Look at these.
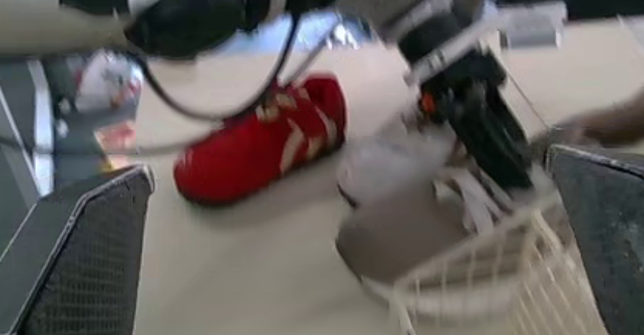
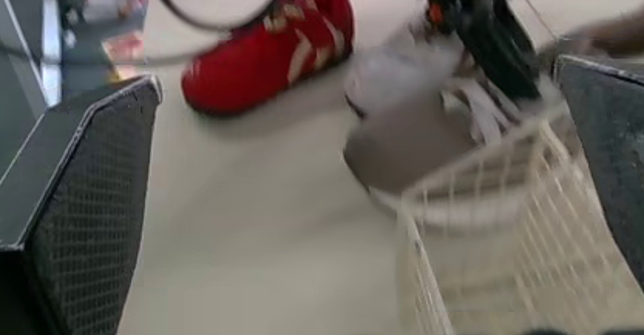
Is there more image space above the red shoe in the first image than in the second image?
Yes.
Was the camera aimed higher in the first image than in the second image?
Yes.
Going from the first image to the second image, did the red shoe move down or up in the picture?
Up.
